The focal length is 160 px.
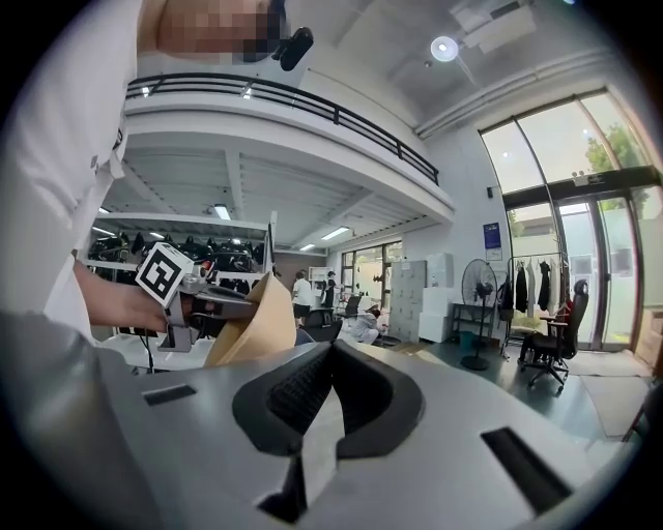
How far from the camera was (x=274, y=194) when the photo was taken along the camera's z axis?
258.6 cm

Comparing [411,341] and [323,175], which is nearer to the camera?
[323,175]

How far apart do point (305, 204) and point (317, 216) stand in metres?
0.661

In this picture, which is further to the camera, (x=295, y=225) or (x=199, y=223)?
(x=295, y=225)

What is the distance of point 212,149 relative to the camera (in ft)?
4.522

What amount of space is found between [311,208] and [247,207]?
139.7 cm

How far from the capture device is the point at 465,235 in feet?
8.143

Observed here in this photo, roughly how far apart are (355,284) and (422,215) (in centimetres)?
297.8

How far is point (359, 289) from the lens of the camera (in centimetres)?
528.3

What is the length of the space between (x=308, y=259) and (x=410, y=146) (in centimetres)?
443.1

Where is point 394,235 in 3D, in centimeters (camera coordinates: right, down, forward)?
(172.4, -82.7, 416.3)

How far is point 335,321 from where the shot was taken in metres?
1.506

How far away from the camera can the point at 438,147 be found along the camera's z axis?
2.882 m

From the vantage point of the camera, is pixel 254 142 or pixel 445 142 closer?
pixel 254 142

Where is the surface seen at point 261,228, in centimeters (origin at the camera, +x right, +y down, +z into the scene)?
(-60.8, -31.8, 126.3)

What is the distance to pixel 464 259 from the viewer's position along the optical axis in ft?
8.172

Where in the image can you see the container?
[254,324]

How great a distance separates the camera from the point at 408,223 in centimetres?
361.1
